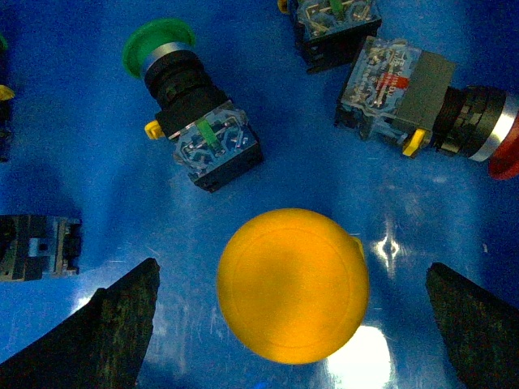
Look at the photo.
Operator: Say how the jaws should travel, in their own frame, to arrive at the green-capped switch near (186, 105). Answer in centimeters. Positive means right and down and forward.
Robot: (-4.1, -3.3, 6.6)
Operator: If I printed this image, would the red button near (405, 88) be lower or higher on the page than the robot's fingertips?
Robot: Higher.
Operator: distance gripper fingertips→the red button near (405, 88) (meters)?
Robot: 0.091
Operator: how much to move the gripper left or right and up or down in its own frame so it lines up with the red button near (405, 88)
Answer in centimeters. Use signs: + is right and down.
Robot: (5.2, -4.2)
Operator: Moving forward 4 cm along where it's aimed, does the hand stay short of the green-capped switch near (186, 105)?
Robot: Yes.
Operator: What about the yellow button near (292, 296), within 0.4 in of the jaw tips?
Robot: No.
